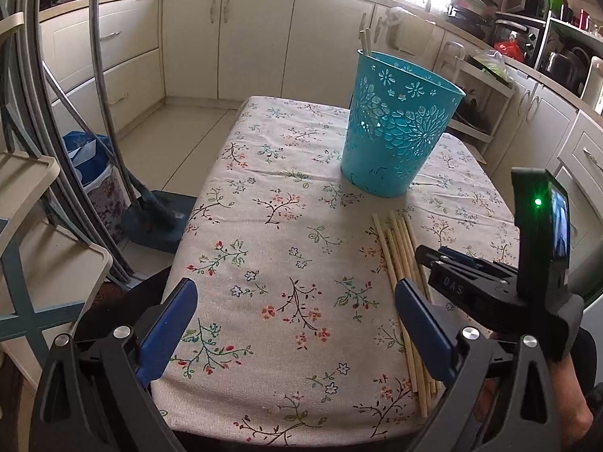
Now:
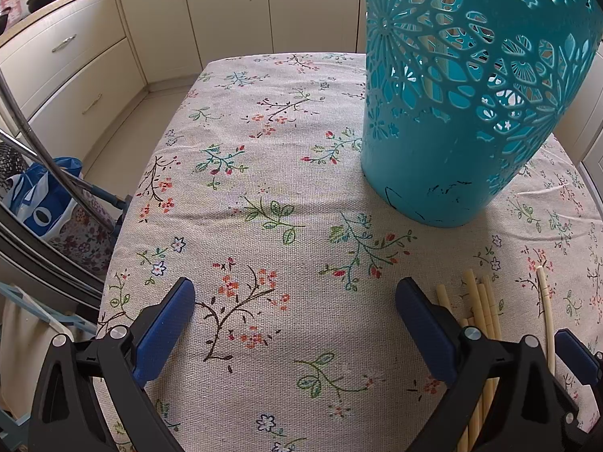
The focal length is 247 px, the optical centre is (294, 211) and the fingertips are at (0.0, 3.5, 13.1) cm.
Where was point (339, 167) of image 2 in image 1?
[330, 165]
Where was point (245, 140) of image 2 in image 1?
[283, 145]
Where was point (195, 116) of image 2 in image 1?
[252, 128]
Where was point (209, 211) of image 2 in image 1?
[267, 171]
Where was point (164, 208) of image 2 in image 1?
[242, 165]
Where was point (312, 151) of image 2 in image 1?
[317, 157]
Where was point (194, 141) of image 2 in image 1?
[254, 140]
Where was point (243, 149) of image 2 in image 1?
[282, 149]
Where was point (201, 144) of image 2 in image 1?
[259, 142]
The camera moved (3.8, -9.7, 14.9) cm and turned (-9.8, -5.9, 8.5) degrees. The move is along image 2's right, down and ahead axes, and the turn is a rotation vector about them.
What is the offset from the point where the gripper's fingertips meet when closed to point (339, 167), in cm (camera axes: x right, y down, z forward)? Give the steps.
Match in image 1: (330, 165)
Lens distortion: small
With the camera's turn undone = (330, 165) rotated by (9.8, 5.9, -8.5) degrees = (348, 111)
Parallax in y = 111 − 167 = -56 px
Pixels from centre = 111 − 211 = -100 px
Depth = (focal length × move down − pixels from centre × move ahead) / parallax = (247 × (-9.7) − (-100) × 14.9) / (-56) = (-2395.9 − (-1490)) / (-56) = -905.9 / (-56) = 16.2 cm
Right of the camera ≈ 3.1 cm
Down from the camera ≈ -3.0 cm
From the fingertips = (right, down, depth) − fingertips = (3.1, -3.0, 16.2) − (0.0, 3.5, 13.1) = (3.1, -6.5, 3.1) cm
Between the fingers? no
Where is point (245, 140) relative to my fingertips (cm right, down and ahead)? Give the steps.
Match in image 1: (283, 145)
Lens distortion: small
With the camera's turn undone = (283, 145) rotated by (9.8, 5.9, -8.5) degrees = (295, 98)
Parallax in x = 295 − 245 = 50 px
Pixels from centre = 295 − 294 = 1 px
Depth = (focal length × move right − pixels from centre × move ahead) / parallax = (247 × 3.8 − 1 × 14.9) / 50 = (938.6 − 14.9) / 50 = 923.7 / 50 = 18.5 cm
Right of the camera ≈ -3.9 cm
Down from the camera ≈ -5.5 cm
From the fingertips = (right, down, depth) − fingertips = (-3.9, -5.5, 18.5) − (0.0, 3.5, 13.1) = (-3.9, -9.0, 5.4) cm
Between the fingers? no
